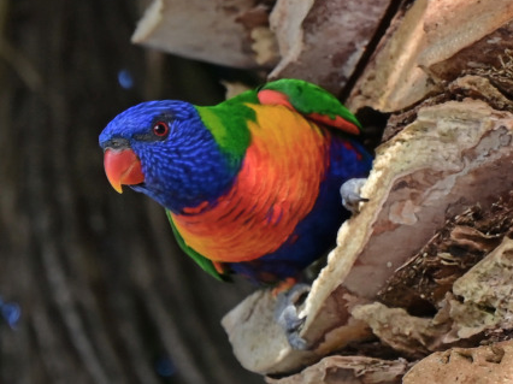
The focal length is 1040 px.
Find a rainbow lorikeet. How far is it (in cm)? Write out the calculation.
Pixel: (243, 173)
Edge pixels: (106, 157), (364, 176)
Size in pixels = √((364 − 106)² + (176 − 157)²) = 259 px
Actual size ≈ 11.5 cm
Depth = focal length × actual size / size in pixels = 1040 × 11.5 / 259 = 46.2 cm
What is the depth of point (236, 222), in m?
0.454
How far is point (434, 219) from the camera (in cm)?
40.1
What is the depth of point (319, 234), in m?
0.479
